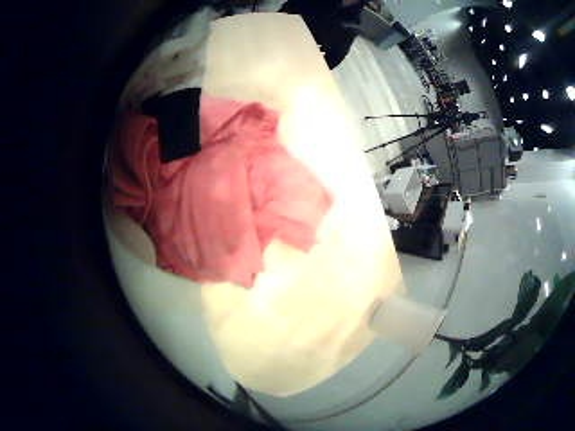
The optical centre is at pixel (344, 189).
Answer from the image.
Compute the norm of the vector from the point at (408, 144) to the point at (340, 209). Answer: 1.948m.
Estimate the true distance between the point at (340, 299) and the point at (415, 140). Answer: 2.040m.
I want to know how far the point at (268, 167) is from the camera. Answer: 0.182m.
How far are the point at (336, 99) and the point at (320, 239) from each other? Answer: 0.329m.
Estimate the camera's range to the point at (415, 140). Answer: 1.741m.
Camera distance of the point at (336, 99)? Answer: 0.299m.
